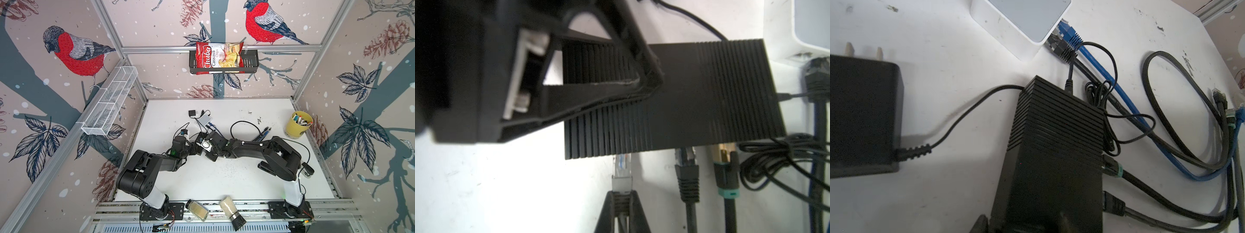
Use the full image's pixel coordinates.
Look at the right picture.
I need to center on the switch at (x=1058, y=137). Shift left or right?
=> Right.
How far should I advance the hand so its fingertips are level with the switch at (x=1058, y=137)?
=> 3.8 centimeters.
